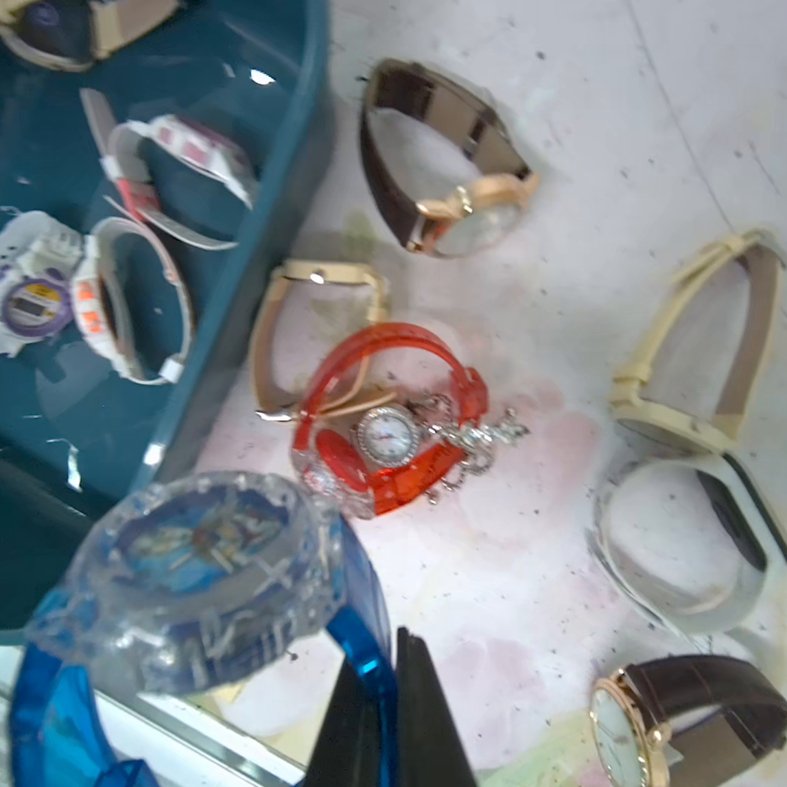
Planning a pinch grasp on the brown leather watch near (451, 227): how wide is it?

5.4 cm

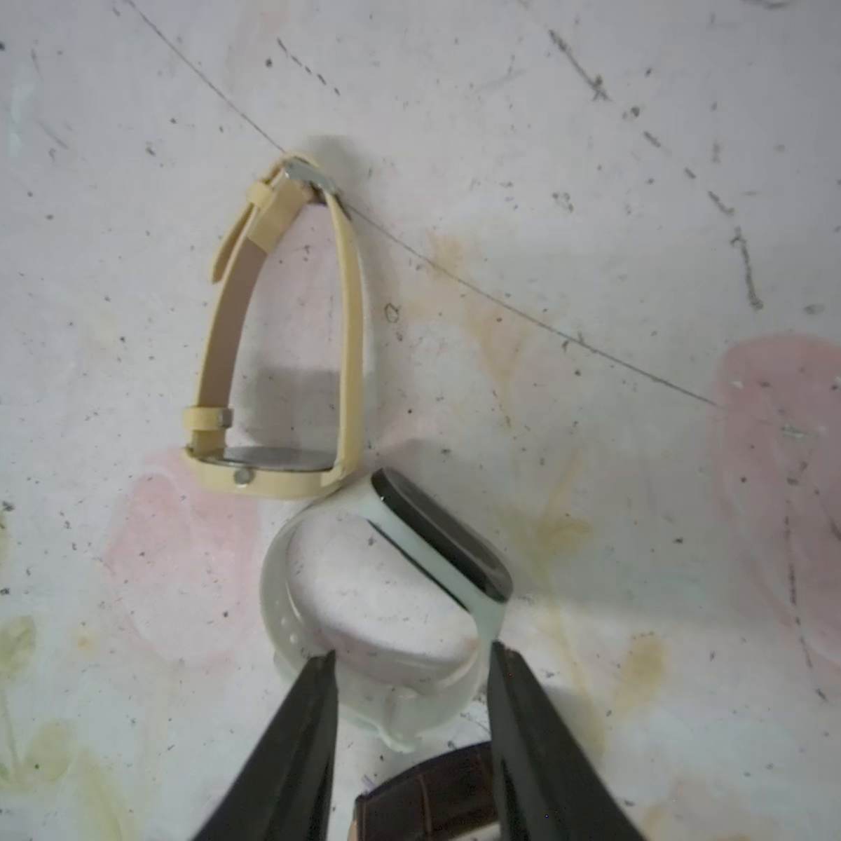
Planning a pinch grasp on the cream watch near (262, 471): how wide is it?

3.8 cm

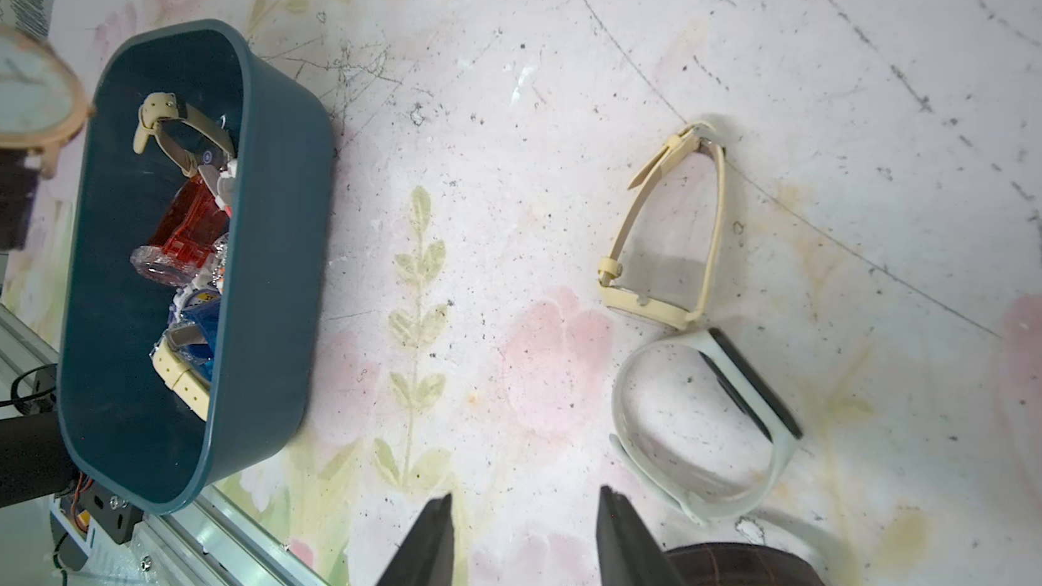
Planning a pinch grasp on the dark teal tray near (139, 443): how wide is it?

16.5 cm

